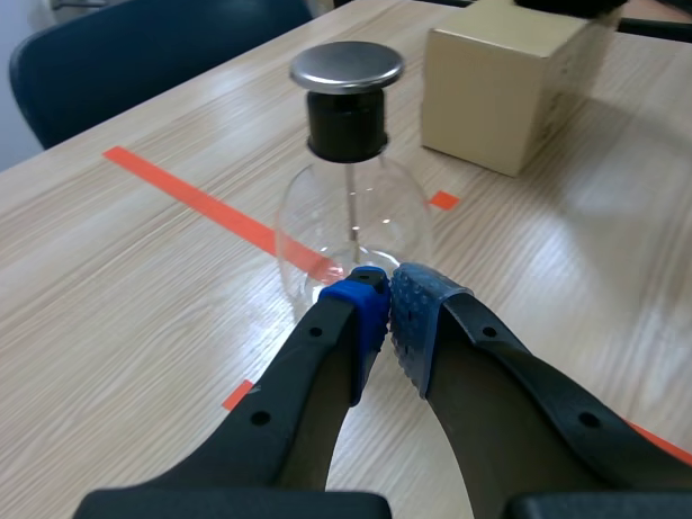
Question: Checking: how far is the electroscope located at <351, 207> from my camera right now?
Answer: 222 mm

Question: Tell me by how much pixel <557, 153> is farther from the camera than pixel <351, 418>.
Answer: 152 mm

Question: Depth reading at pixel <593, 363>?
Answer: 248 mm

Question: I need to know which is nearer the camera, pixel <545, 178> or pixel <343, 457>.
Answer: pixel <343, 457>

Question: What's the distance to pixel <295, 304> from the camera position?
Answer: 269 mm

Question: Camera distance of pixel <485, 254>?
Answer: 313 mm

Question: Say how far the electroscope located at <351, 207> is from pixel <343, 457>.
Answer: 127 mm

